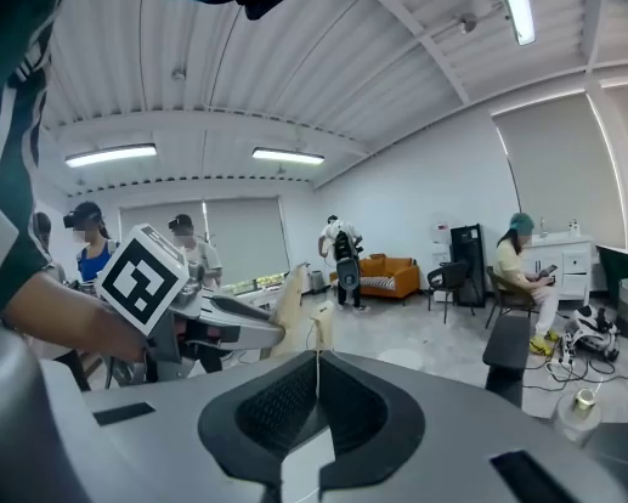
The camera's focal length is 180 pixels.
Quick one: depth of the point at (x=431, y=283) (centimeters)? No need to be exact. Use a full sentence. The depth of the point at (x=431, y=283) is 196 cm.
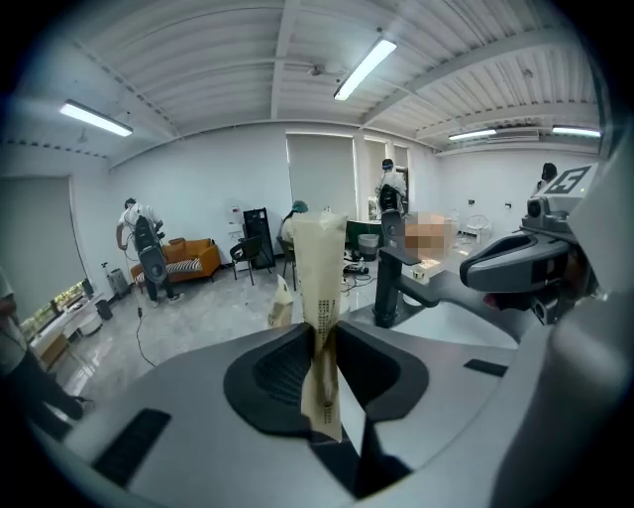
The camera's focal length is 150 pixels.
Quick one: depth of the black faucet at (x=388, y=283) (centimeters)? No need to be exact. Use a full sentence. The depth of the black faucet at (x=388, y=283) is 32 cm.
